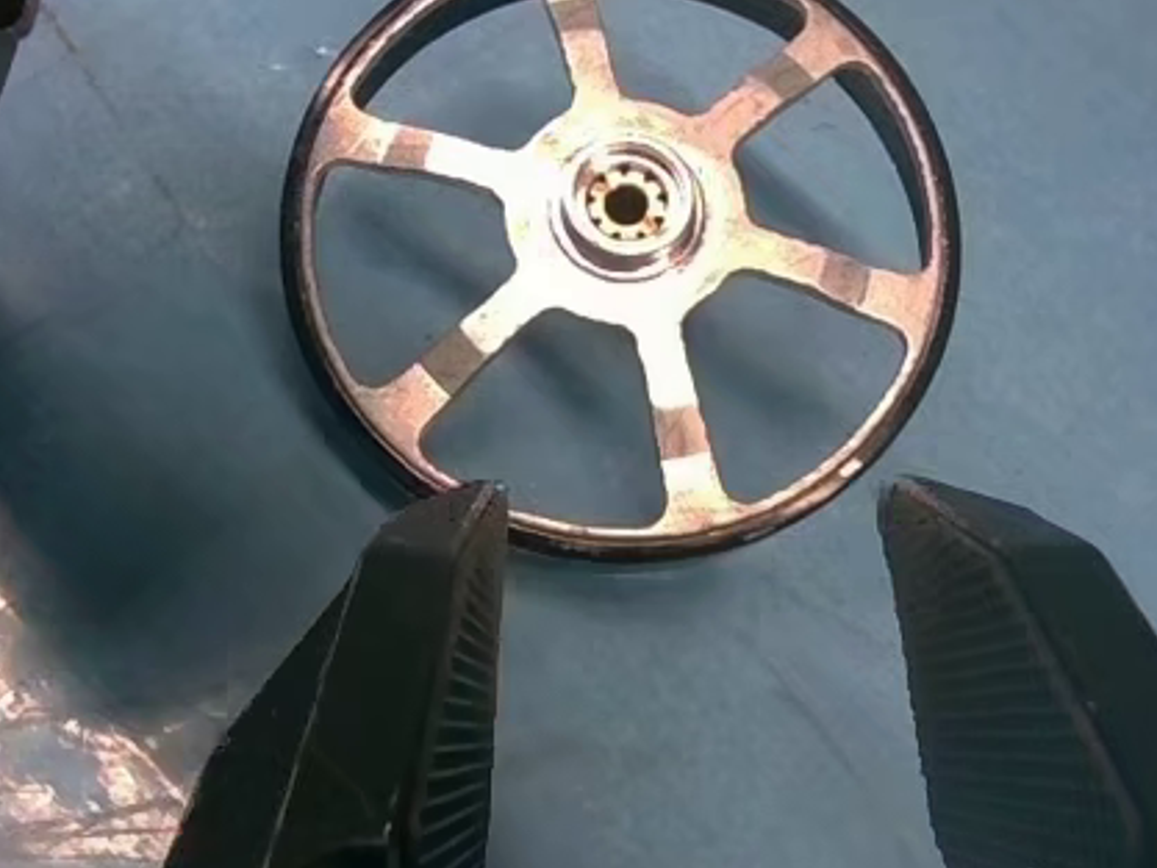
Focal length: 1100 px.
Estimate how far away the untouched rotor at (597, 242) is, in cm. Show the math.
Physical size ≈ 8.9 cm
Opposite edges: (284, 242), (955, 242)
Size in pixels = 955 - 284 = 671 px
Distance = focal length × physical size / size in pixels = 1100 × 8.9 / 671 = 14.6 cm
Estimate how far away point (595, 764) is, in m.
0.142
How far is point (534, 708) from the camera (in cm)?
14.3
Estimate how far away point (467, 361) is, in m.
0.142
